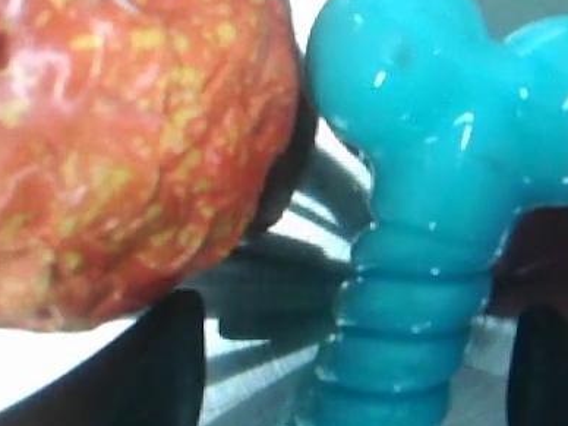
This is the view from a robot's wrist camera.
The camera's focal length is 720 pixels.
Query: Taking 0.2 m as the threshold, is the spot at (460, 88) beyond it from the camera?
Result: no
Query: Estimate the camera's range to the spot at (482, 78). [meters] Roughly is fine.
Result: 0.10 m
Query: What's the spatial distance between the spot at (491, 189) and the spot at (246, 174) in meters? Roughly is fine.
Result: 0.03 m
